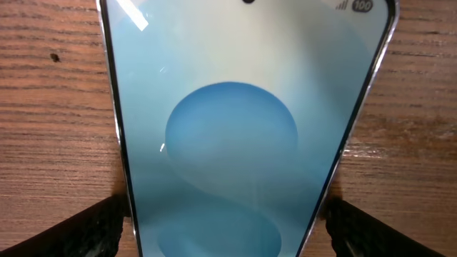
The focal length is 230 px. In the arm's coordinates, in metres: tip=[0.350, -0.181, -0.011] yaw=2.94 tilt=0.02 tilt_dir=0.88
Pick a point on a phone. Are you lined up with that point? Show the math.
Phone: pixel (241, 74)
Going straight down, the gripper lands at: (226, 210)
Gap right in the image ≈ 0.004 m
Gap up in the image ≈ 0.058 m
Image right, in the arm's axes = (cos(yaw), sin(yaw)) = (cos(2.94), sin(2.94)) = (-0.980, 0.200)
Image up, in the arm's axes = (-sin(yaw), cos(yaw)) = (-0.200, -0.980)
Move = gap right × image right + gap up × image up = 0.004 × (-0.980, 0.200) + 0.058 × (-0.200, -0.980) = (-0.016, -0.056) m
New position = tip + move = (0.350, -0.181) + (-0.016, -0.056) = (0.334, -0.237) m
Distance to move = √((-0.016)² + (-0.056)²) = 0.058 m
Lined up (within 0.02 m)? 0.058 ≥ 0.02, so no
